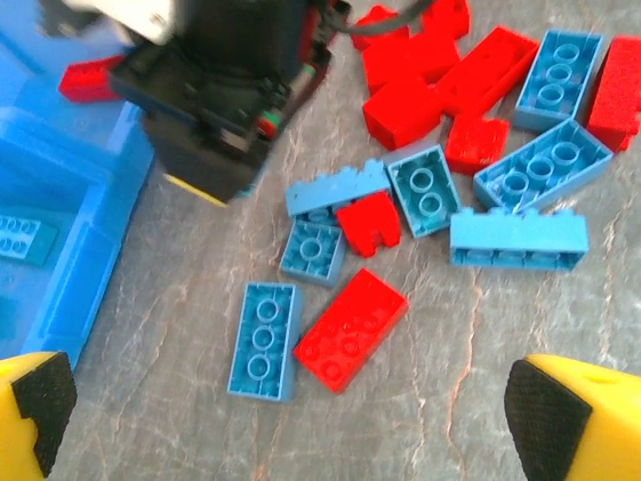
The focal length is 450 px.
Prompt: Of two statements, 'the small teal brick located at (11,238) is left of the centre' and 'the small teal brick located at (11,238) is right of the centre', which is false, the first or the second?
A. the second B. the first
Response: A

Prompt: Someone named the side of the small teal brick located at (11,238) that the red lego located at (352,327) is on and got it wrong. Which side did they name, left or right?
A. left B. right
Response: A

